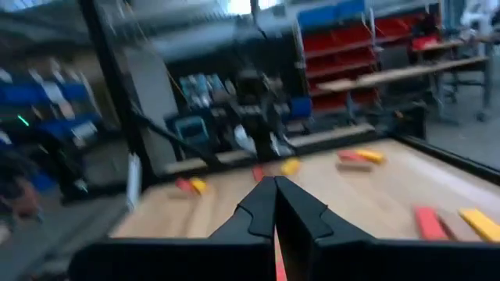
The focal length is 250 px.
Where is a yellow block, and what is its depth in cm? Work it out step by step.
Location: (373, 156)
Edges: (355, 152), (384, 159)
Apparent span = sqrt((384 - 355)^2 + (159 - 152)^2) = 30 px
True span: about 7.1 cm
Depth = focal length * true span / apparent span = 250 * 7.1 / 30 = 59.2 cm
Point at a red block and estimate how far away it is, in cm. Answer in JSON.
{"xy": [431, 229], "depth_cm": 32.6}
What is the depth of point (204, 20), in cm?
407.0
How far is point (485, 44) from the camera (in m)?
2.73
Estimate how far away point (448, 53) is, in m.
3.25
